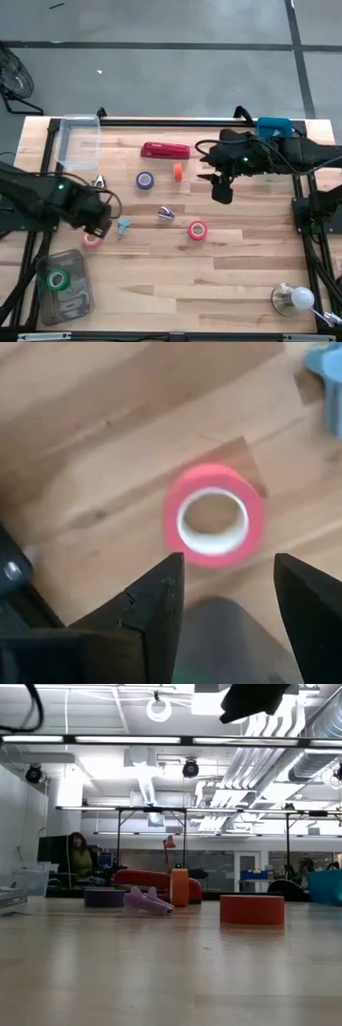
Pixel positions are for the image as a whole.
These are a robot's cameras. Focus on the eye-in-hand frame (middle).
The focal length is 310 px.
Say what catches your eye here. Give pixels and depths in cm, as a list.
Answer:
- pink tape roll (213, 515): 21.1 cm

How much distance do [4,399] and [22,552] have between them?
9.4cm

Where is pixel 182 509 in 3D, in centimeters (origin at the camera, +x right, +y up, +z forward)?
(0.8, 0.2, 18.9)

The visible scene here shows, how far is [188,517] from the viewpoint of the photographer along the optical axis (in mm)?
212

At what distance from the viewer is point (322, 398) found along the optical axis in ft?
0.590

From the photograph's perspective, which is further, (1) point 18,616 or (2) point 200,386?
(1) point 18,616

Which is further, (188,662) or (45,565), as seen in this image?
(188,662)

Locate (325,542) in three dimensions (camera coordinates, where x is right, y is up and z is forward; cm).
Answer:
(11.3, -2.2, 21.5)

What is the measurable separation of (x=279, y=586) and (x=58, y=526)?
168 mm

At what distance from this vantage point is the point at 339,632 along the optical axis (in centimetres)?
6.0

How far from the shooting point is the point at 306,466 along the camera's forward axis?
7.69 inches

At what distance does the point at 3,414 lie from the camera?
0.634ft

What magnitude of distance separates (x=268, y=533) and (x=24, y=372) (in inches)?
7.19

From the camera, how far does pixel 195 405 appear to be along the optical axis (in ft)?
0.609

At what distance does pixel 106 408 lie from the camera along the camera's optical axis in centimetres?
18.9

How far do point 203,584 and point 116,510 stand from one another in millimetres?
85

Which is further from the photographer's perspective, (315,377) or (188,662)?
(188,662)

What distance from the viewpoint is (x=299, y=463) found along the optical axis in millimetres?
195
